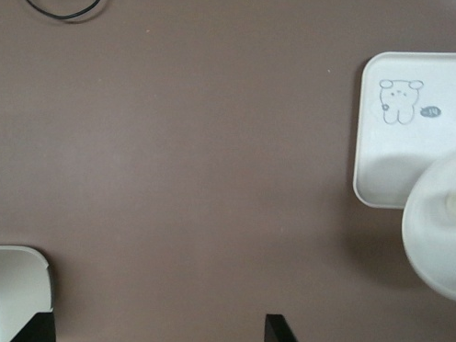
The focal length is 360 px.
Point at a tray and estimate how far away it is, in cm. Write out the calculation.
Pixel: (416, 95)
Opposite edges: (412, 186), (415, 53)
Apparent size = sqrt((415 - 412)^2 + (186 - 53)^2) = 133 px
Physical size: about 19.1 cm
Distance = focal length * physical size / apparent size = 360 * 19.1 / 133 = 51.7 cm
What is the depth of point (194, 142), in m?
0.55
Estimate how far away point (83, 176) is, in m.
0.56
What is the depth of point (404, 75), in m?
0.51
